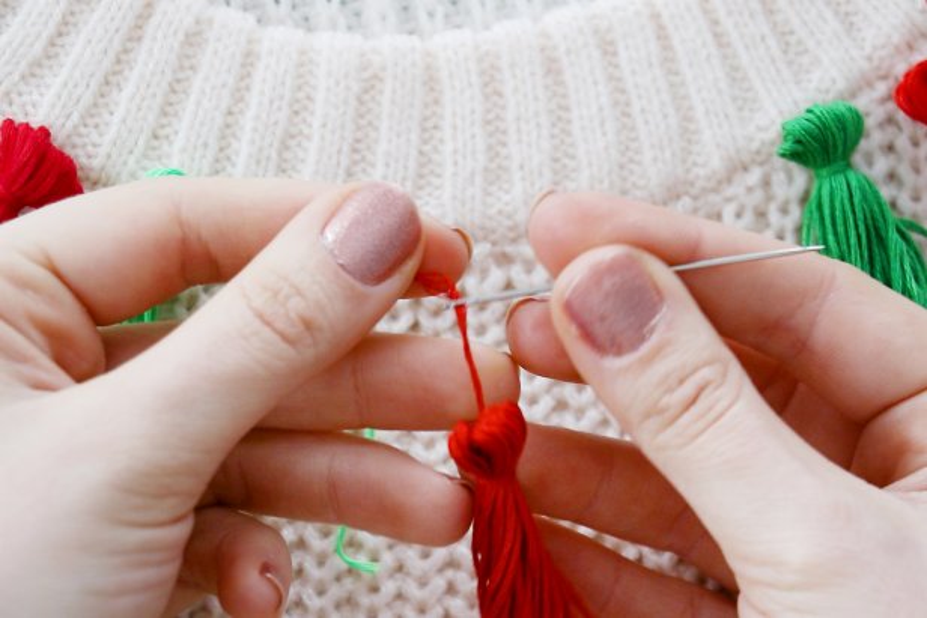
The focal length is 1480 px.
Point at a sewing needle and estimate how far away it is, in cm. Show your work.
Position in the image: (676, 269)
Edge pixels: (447, 305), (823, 245)
Apparent size = √((823 − 447)² + (305 − 245)²) = 381 px
Actual size ≈ 5.3 cm
Depth = focal length × actual size ÷ apparent size = 1480 × 5.3 ÷ 381 = 20.6 cm
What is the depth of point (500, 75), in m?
0.27
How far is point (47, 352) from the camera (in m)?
0.21
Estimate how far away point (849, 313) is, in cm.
22.1
